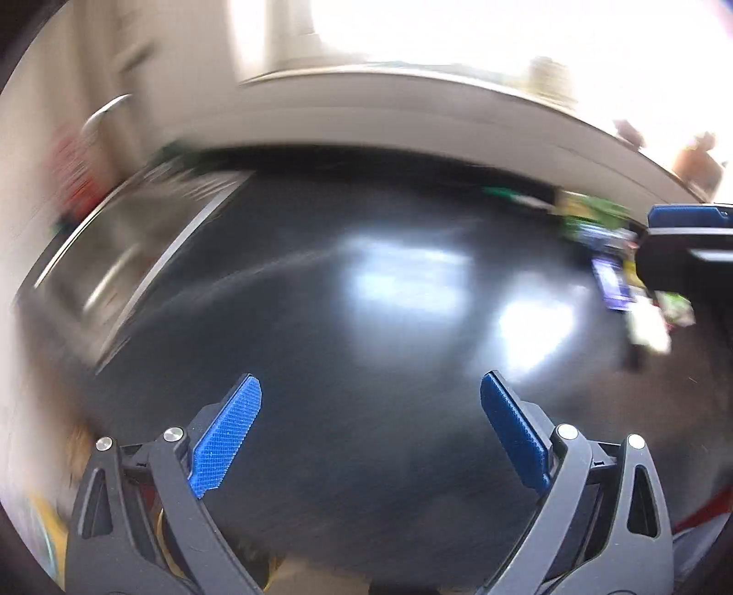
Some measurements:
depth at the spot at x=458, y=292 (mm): 309
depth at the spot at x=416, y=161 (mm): 389
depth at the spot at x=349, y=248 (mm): 348
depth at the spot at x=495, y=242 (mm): 357
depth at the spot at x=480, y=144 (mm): 336
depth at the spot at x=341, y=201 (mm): 405
